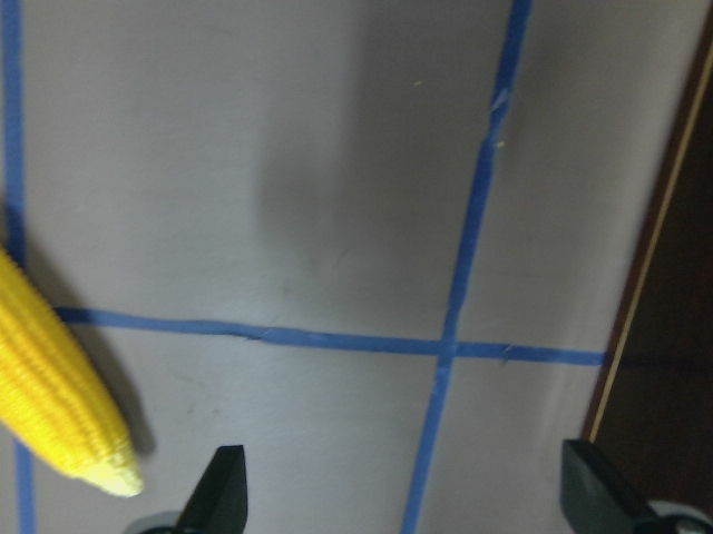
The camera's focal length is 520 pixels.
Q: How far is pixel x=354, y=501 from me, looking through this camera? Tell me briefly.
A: Pixel x=354, y=501 appears at a camera distance of 33.9 centimeters.
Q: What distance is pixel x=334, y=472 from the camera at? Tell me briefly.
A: The z-distance from the camera to pixel x=334, y=472 is 33.1 centimeters.
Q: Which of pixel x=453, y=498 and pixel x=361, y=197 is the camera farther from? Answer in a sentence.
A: Between pixel x=453, y=498 and pixel x=361, y=197, the one lying at greater depth is pixel x=453, y=498.
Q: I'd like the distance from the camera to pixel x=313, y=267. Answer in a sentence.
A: The estimated depth of pixel x=313, y=267 from the camera is 28.9 centimeters.
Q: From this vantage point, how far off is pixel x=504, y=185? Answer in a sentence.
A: From the viewpoint of this photo, pixel x=504, y=185 is 28.4 centimeters away.
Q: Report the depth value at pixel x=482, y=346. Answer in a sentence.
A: The distance from the camera to pixel x=482, y=346 comes out to 31.3 centimeters.
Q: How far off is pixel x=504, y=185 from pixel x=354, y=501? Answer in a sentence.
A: Taking depth into account, pixel x=354, y=501 and pixel x=504, y=185 are 22.2 centimeters apart.
